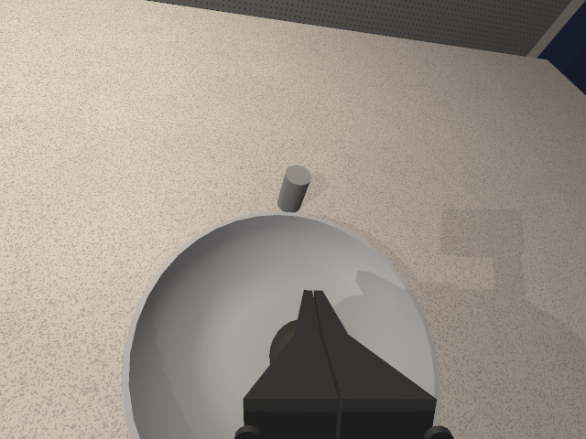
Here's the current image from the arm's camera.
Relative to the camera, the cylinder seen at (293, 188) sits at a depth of 24 cm.
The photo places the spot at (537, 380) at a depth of 23 cm.
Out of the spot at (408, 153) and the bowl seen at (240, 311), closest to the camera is the bowl seen at (240, 311).
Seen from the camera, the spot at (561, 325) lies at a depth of 26 cm.
